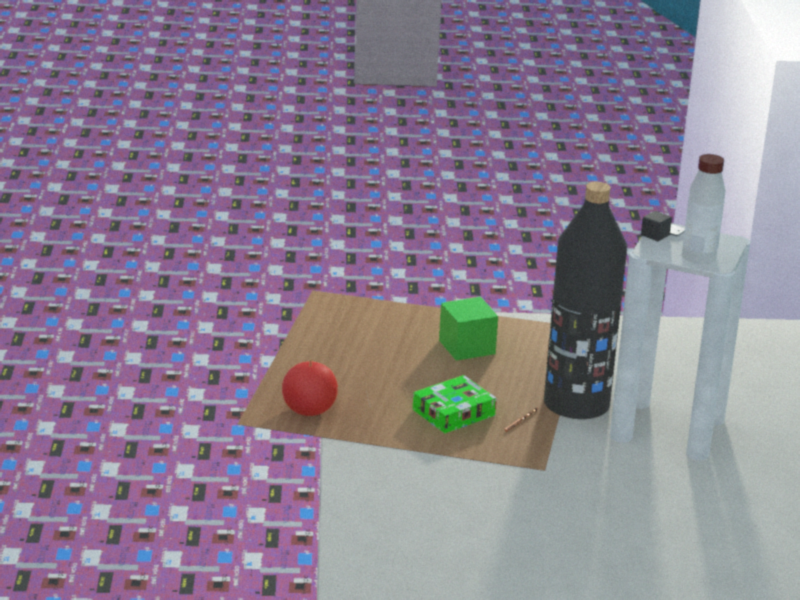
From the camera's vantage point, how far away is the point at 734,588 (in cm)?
208.9

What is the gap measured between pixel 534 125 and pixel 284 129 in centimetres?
76.6

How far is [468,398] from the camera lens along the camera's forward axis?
237.9 centimetres

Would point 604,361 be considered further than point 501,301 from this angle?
No

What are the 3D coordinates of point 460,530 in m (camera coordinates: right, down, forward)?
(0.071, 0.270, 2.167)

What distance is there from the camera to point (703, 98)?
159.88 inches

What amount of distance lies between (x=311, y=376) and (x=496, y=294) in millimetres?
2341

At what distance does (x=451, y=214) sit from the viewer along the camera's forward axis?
5.064 m

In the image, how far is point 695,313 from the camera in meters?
4.089

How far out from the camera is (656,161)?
17.874 feet

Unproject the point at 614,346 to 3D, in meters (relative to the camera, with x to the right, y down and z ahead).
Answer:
(0.275, 0.060, 2.373)

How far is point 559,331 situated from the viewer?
235.7 cm

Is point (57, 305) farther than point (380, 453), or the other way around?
point (57, 305)

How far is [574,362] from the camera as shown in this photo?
2.361m

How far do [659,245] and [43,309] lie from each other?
2517 mm

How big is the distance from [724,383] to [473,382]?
323mm

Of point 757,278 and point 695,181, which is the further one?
point 757,278

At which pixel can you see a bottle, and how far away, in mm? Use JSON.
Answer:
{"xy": [704, 211], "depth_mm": 2195}
